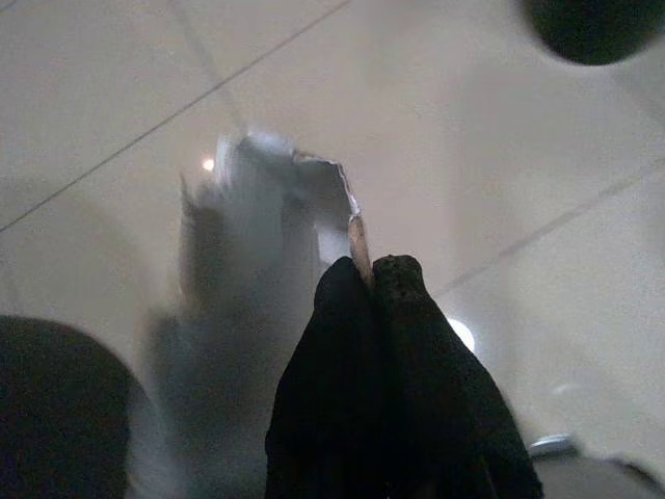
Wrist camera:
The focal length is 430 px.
Report the point-to-point distance between the point at 599,250 and the point at 551,412. Measure in centimeters. Answer in a sentence.
Answer:
A straight line from the point at 599,250 to the point at 551,412 would be 22.8 centimetres long.
What depth does the camera see the point at 495,233 at in centimeters? Answer in a sentence.
Answer:
The distance from the camera to the point at 495,233 is 60.9 centimetres.
Which of these two is further from the camera: the point at 565,219, the point at 207,48? Answer in a sentence.
Answer:
Comparing how far the point at 565,219 and the point at 207,48 are from the camera, the farther is the point at 207,48.
Find the difference in distance from the camera, the point at 532,338 versus the point at 445,335. Measure in centimeters. Answer in a sentence.
Answer:
Relative to the camera, the point at 532,338 is deeper than the point at 445,335 by 50.2 centimetres.
what's the real distance the point at 495,233 to the point at 565,219
Measure in centimeters. Answer in a sentence.
Answer:
Taking depth into account, the point at 495,233 and the point at 565,219 are 9.8 centimetres apart.
Estimate the distance between the camera and the point at 599,250. Measure in centimeters. Answer in a sentence.
Answer:
The point at 599,250 has a depth from the camera of 57.6 centimetres.
If I'm looking through this camera, how far away is the point at 551,412 in centimeters? Answer in a sentence.
Answer:
The point at 551,412 is at a depth of 54.6 centimetres.
